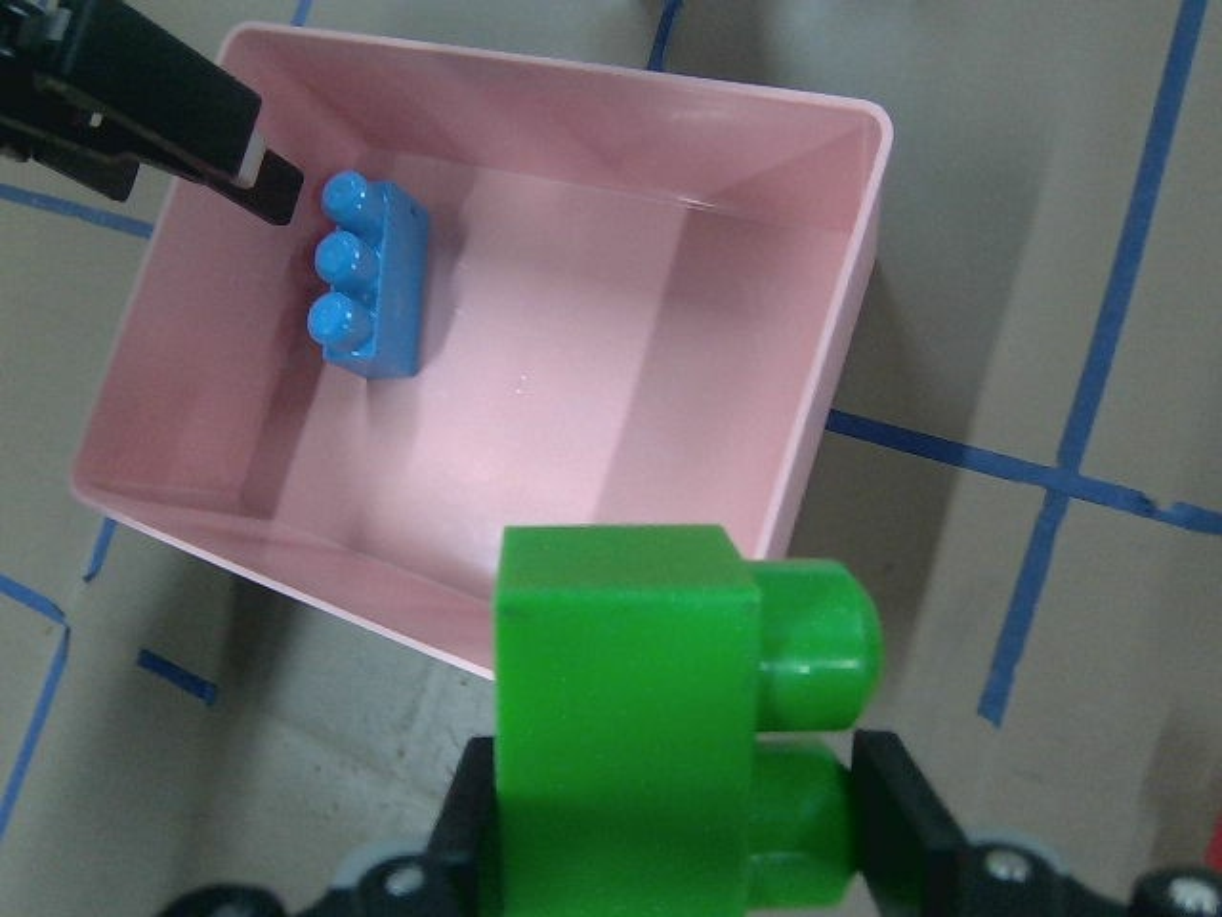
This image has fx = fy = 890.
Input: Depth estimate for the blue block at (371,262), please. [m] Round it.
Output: 0.45 m.
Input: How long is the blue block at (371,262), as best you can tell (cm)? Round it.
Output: 10 cm.
